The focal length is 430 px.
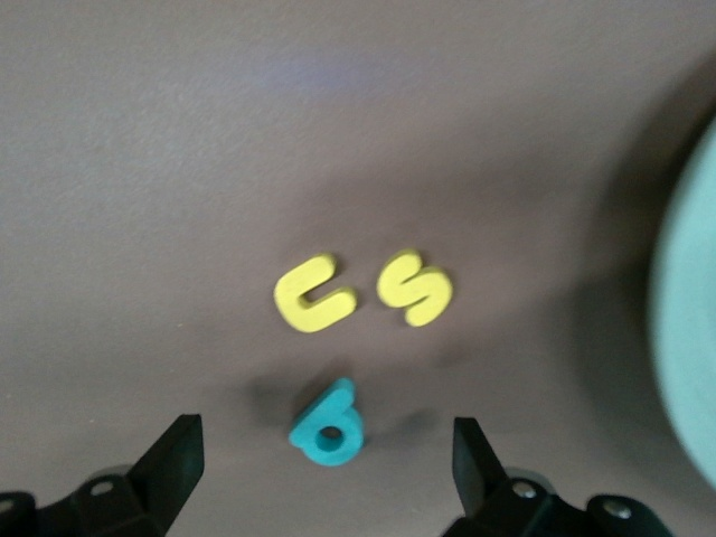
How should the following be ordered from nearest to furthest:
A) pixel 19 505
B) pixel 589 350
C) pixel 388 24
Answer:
pixel 19 505, pixel 388 24, pixel 589 350

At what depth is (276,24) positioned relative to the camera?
0.440ft

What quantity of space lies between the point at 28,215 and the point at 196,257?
0.06m

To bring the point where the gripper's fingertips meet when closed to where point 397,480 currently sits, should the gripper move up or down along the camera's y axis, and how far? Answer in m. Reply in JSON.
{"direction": "down", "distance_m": 0.025}

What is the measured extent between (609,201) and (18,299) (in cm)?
21.5

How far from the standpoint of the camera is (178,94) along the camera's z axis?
0.463ft

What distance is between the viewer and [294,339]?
0.16 metres

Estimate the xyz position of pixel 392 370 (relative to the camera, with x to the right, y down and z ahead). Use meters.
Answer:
(0.012, 0.038, 0.162)

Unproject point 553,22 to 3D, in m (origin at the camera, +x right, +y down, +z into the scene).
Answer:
(0.058, -0.075, 0.130)

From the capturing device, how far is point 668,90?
0.436 feet

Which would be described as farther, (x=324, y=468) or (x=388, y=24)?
(x=324, y=468)

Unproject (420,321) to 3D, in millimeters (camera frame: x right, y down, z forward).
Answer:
(20, 18, 149)

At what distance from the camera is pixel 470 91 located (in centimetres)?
13.6

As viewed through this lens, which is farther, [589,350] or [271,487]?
[271,487]

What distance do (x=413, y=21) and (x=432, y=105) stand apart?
0.03 meters

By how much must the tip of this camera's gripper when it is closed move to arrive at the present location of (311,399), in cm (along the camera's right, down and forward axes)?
(-0.8, -1.0, 0.3)

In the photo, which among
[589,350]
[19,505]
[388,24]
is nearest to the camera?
[19,505]

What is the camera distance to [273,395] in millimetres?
167

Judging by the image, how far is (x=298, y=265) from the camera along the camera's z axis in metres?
0.15

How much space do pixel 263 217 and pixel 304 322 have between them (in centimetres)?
3.9

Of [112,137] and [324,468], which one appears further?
[324,468]

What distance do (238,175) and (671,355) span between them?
0.479 feet

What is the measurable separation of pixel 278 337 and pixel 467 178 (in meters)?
0.09

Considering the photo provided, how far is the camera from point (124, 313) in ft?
0.53

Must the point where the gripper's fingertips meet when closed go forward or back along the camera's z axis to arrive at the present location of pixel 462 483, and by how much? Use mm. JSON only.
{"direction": "back", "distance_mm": 29}

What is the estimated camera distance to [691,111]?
0.439 feet

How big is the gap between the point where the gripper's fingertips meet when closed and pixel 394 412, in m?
0.02
